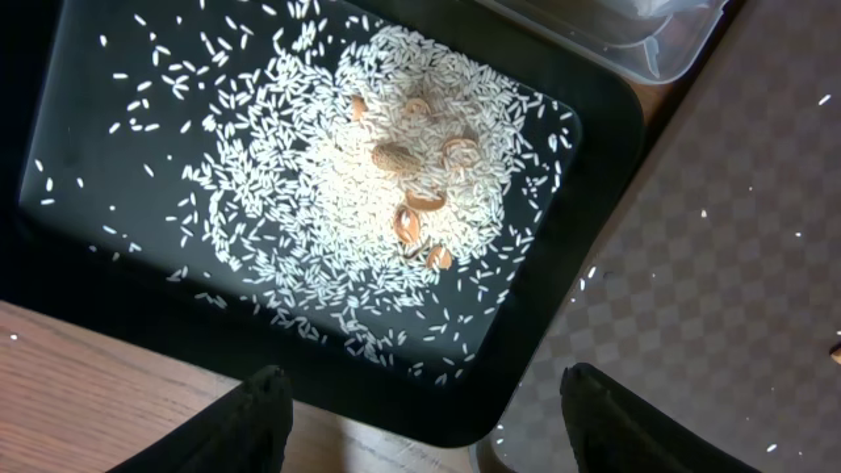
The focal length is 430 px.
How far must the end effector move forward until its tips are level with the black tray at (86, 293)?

0.095 meters.

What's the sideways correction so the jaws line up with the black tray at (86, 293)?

Left by 0.158 meters.

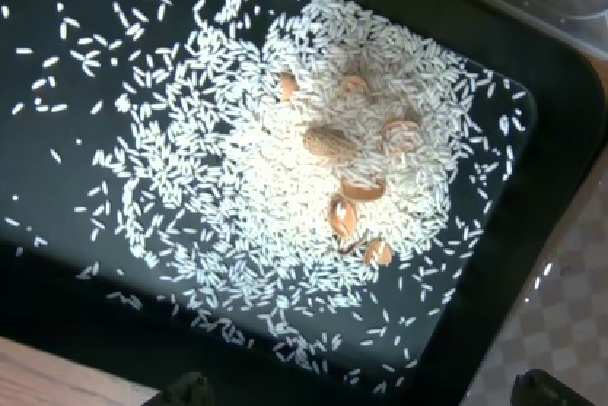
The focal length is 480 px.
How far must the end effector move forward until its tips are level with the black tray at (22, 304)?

0.096 meters.

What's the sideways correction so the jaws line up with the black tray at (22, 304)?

Left by 0.145 meters.

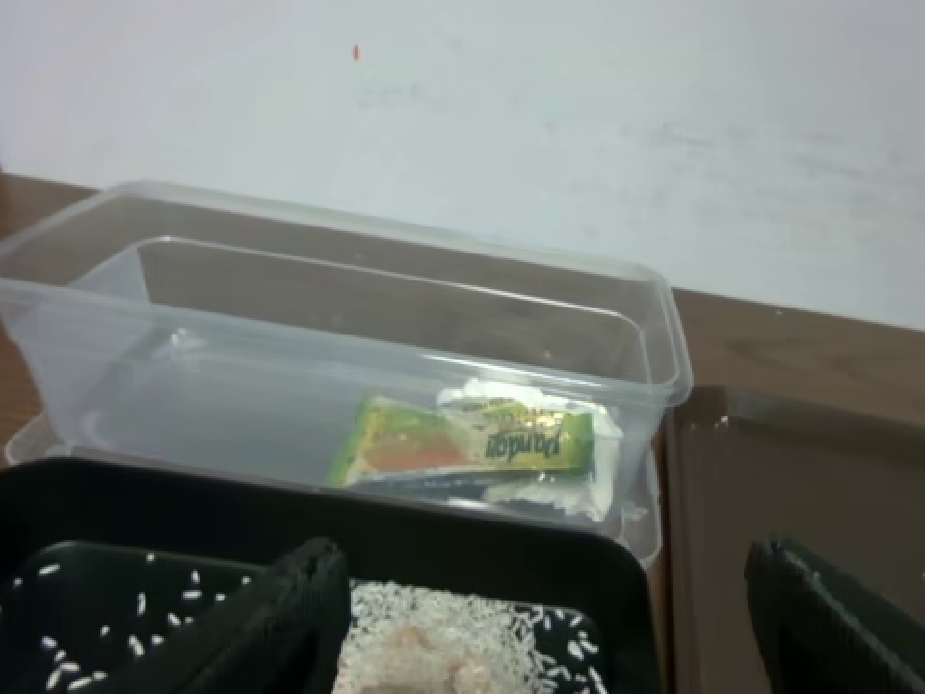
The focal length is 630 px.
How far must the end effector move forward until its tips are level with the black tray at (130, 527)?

0.136 meters.

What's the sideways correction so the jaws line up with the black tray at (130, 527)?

Left by 0.179 meters.

